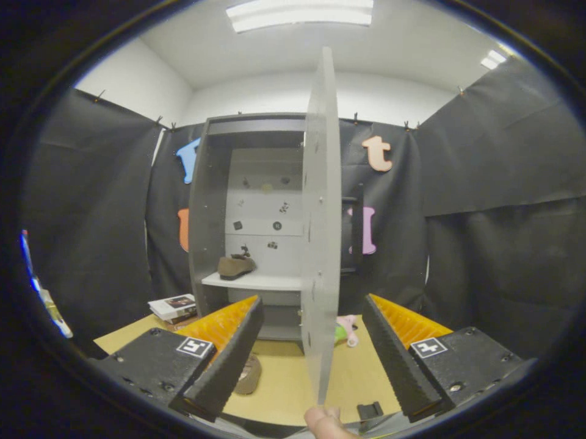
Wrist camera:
Please compute the straight-line distance between point [184, 138] and point [298, 89]. Measure in centimeters.
100.8 centimetres.

Compare the depth of point [184, 138] and point [227, 275]. Which is farther?
Point [184, 138].

in the picture how much farther away point [298, 89] is than point [398, 192]
Measure in centimeters.
26.0 centimetres.

